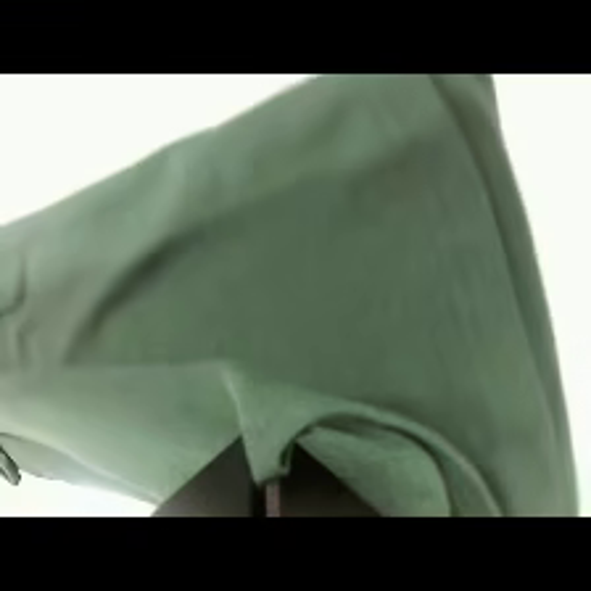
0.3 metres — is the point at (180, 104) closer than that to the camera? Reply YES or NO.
YES.
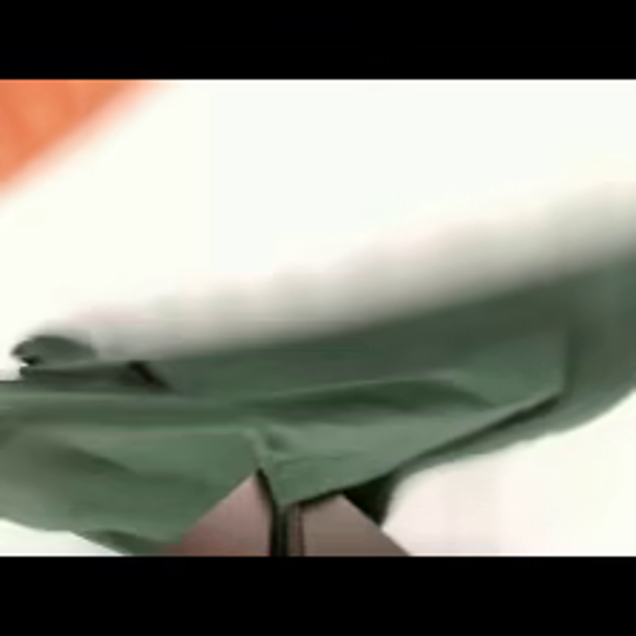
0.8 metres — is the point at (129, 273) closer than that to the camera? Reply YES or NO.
YES.
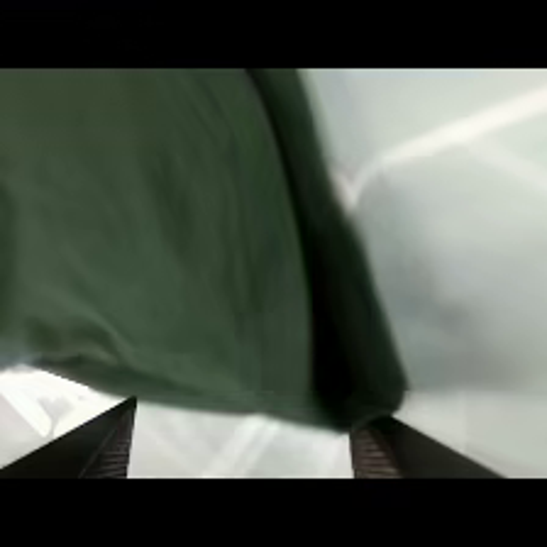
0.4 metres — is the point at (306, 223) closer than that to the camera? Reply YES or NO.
YES.
